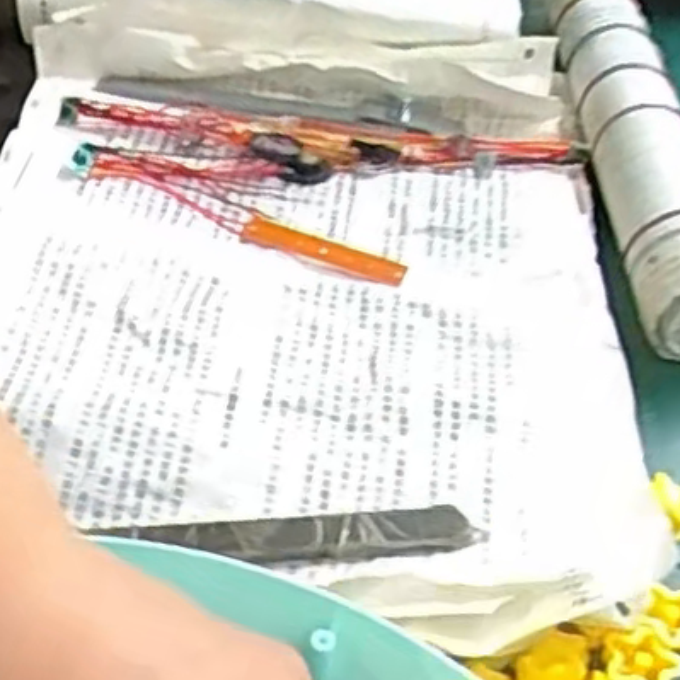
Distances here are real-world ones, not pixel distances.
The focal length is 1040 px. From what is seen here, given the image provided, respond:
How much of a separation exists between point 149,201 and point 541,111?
0.727ft

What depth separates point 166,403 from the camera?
1.342 ft

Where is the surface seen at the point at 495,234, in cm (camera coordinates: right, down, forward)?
(7.4, -5.0, 49.9)

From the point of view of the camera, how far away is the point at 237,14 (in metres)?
0.584

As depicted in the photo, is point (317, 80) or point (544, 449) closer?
point (544, 449)

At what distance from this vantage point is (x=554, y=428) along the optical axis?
405 millimetres

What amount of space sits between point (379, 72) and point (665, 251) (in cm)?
20.1

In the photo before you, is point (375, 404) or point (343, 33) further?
point (343, 33)

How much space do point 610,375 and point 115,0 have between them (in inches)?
13.62

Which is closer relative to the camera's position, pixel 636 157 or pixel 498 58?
pixel 636 157

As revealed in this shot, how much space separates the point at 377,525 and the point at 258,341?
9.8cm

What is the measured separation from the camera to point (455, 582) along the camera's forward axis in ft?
1.126

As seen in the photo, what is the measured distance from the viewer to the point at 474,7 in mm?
615

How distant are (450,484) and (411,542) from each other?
0.035 m

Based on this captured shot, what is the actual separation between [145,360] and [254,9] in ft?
0.838

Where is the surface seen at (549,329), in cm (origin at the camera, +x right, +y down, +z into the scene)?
(8.8, -0.4, 43.9)

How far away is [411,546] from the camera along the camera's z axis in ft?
1.226

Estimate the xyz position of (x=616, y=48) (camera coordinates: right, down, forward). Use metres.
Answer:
(0.154, -0.163, 0.594)

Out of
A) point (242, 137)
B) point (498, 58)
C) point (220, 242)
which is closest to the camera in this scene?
point (220, 242)

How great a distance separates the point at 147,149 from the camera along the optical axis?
53.0cm

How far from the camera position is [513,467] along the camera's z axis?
0.401 metres

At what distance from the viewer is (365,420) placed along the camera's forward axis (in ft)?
1.358

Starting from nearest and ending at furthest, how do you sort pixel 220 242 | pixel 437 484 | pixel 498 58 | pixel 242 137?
pixel 437 484
pixel 220 242
pixel 242 137
pixel 498 58
